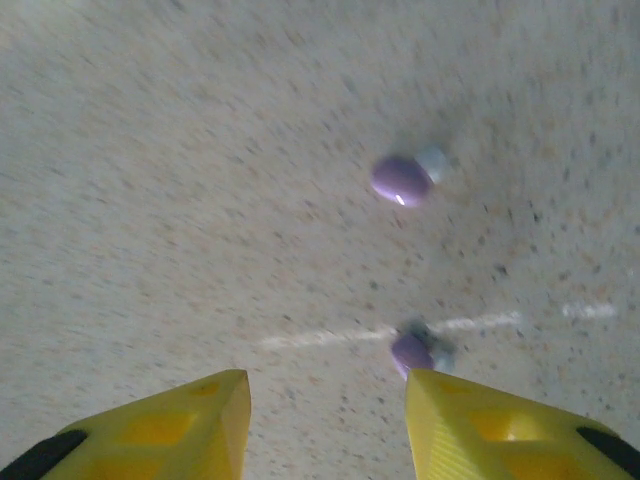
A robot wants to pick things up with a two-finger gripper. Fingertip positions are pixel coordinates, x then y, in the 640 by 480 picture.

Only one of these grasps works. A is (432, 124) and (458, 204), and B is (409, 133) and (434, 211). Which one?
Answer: B

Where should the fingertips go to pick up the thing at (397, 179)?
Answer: [[334, 182], [498, 161]]

